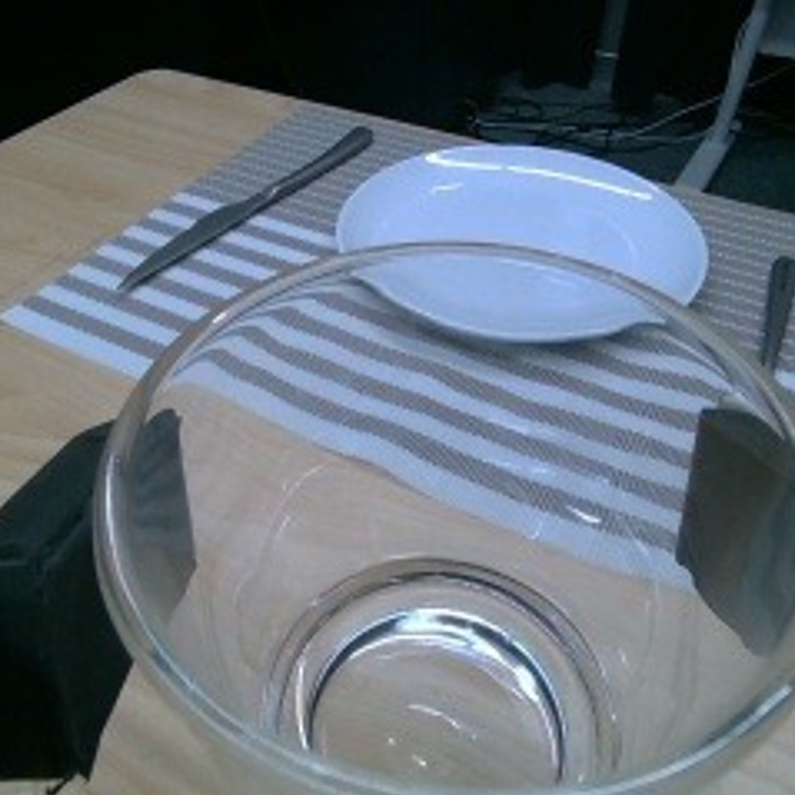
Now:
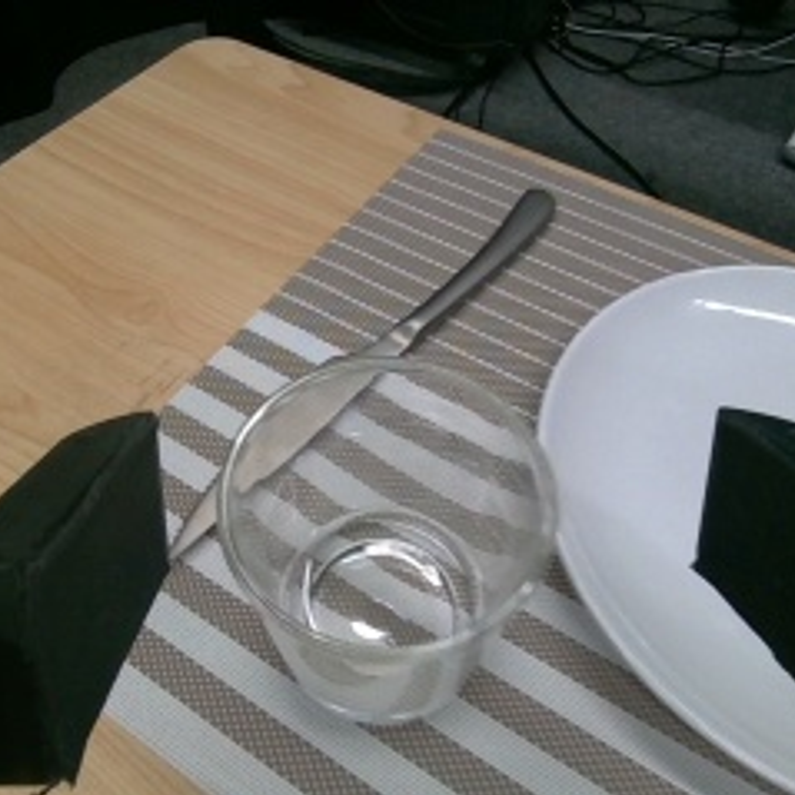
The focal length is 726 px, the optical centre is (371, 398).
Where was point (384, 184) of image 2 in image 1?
[264, 132]
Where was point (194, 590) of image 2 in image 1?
[133, 305]
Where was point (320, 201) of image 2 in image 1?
[223, 143]
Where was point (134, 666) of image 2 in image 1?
[97, 335]
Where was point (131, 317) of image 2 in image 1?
[98, 200]
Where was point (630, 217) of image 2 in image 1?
[421, 140]
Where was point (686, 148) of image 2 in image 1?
hidden
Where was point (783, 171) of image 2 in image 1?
hidden
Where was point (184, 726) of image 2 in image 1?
[125, 355]
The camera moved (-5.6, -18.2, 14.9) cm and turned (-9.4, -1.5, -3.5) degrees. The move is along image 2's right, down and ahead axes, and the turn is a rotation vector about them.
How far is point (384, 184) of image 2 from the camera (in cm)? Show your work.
Match in image 1: (264, 132)
Lens distortion: small
With the camera's turn undone = (264, 132) rotated by (9.4, 1.5, 3.5) degrees = (297, -18)
Disparity in y = -18 - 184 = -202 px
Pixels from centre = -18 - 398 = -416 px
Depth = (focal length · move down - pixels from centre · move ahead) / disparity = (726 · (-18.2) - (-416) · 14.9) / (-202) = (-13213.2 - (-6198.4)) / (-202) = -7014.8 / (-202) = 34.7 cm
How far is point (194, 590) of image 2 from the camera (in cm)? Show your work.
Match in image 1: (133, 305)
Lens distortion: small
With the camera's turn undone = (133, 305) rotated by (9.4, 1.5, 3.5) degrees = (156, 167)
Disparity in y = 167 - 590 = -423 px
Pixels from centre = 167 - 398 = -231 px
Depth = (focal length · move down - pixels from centre · move ahead) / disparity = (726 · (-18.2) - (-231) · 14.9) / (-423) = (-13213.2 - (-3441.9)) / (-423) = -9771.3 / (-423) = 23.1 cm
